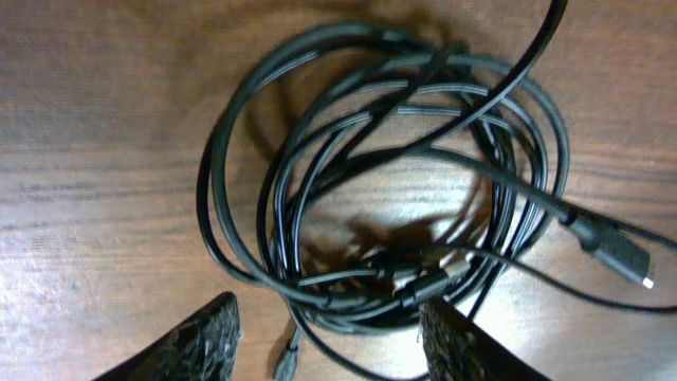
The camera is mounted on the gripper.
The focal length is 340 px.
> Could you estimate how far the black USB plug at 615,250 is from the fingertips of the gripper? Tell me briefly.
The black USB plug at 615,250 is 3.6 in away.
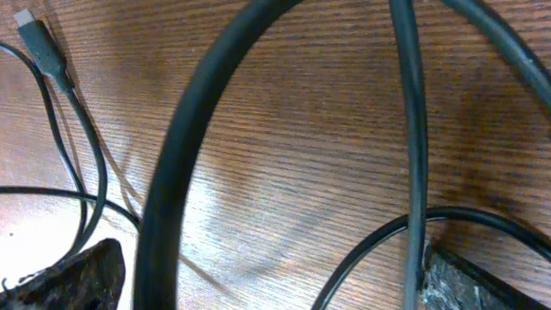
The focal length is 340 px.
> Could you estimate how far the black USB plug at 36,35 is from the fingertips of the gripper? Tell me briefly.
The black USB plug at 36,35 is 6.2 in away.
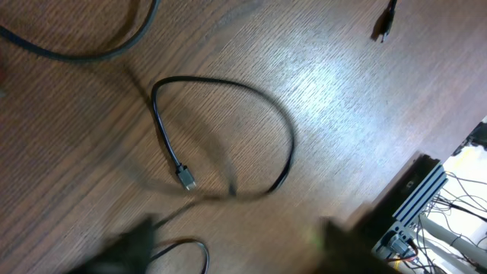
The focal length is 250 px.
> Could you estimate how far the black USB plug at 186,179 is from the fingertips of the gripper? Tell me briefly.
The black USB plug at 186,179 is 4.6 in away.
